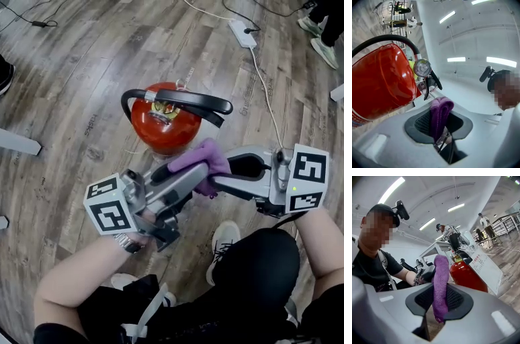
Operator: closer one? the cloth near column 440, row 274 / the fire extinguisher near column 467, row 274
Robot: Closer: the cloth
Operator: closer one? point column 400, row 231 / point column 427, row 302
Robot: Closer: point column 427, row 302
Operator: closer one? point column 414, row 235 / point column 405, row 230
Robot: Closer: point column 405, row 230
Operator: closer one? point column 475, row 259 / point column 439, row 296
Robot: Closer: point column 439, row 296
